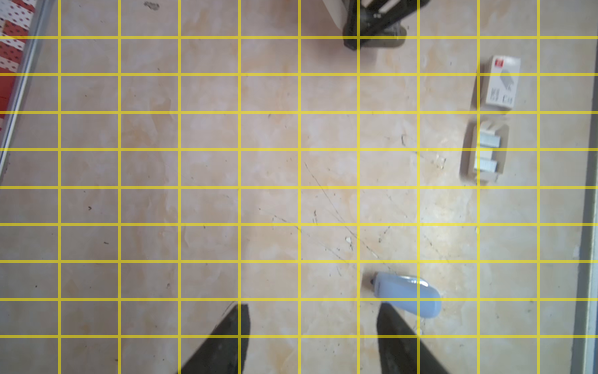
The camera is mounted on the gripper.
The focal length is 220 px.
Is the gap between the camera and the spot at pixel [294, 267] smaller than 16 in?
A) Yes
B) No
A
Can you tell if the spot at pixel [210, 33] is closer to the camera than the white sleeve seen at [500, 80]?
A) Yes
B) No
B
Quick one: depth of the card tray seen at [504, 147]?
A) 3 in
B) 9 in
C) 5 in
B
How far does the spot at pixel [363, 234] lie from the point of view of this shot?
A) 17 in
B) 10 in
B
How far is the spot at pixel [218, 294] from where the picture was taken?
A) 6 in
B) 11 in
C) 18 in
B
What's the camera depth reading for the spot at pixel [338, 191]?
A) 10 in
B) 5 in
A
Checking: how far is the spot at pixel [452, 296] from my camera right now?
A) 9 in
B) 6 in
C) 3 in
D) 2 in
A
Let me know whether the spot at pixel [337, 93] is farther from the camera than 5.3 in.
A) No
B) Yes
B
